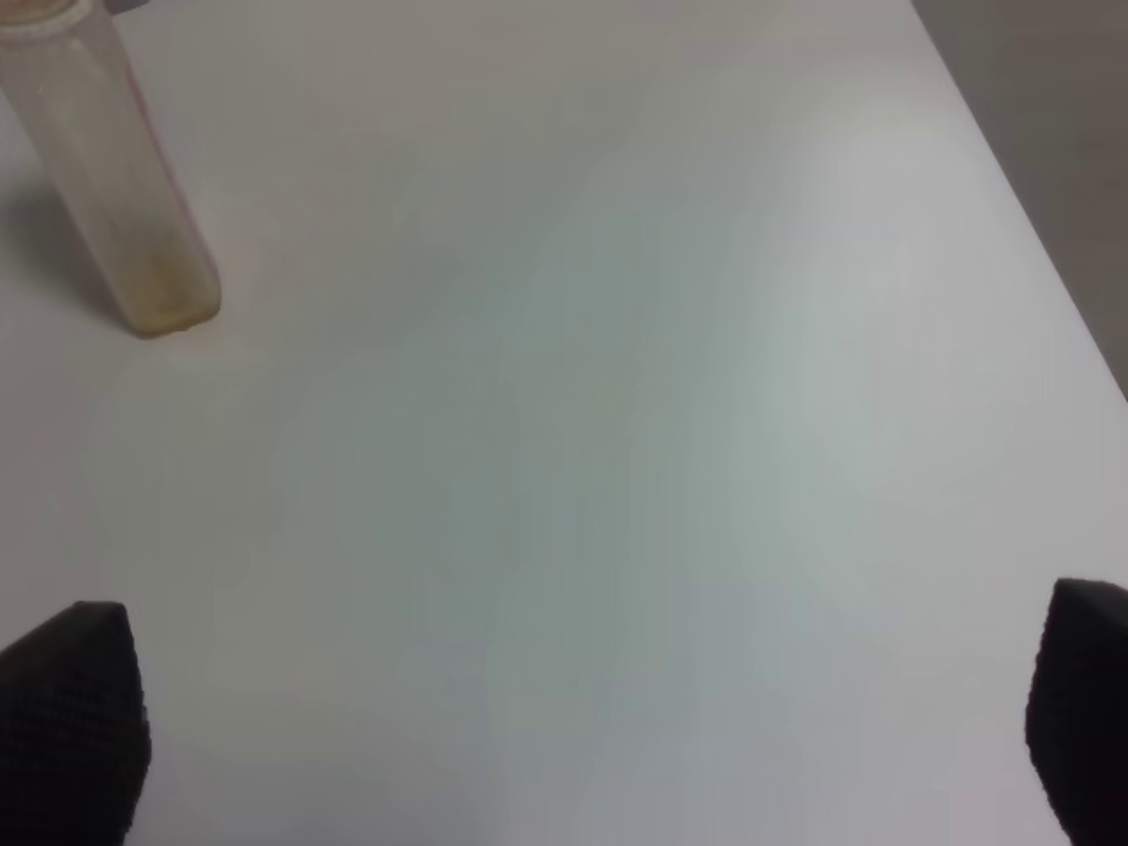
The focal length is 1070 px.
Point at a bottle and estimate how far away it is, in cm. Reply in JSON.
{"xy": [115, 168], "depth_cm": 39.2}
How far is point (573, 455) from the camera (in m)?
0.42
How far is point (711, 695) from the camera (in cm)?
35.6
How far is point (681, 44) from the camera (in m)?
0.59
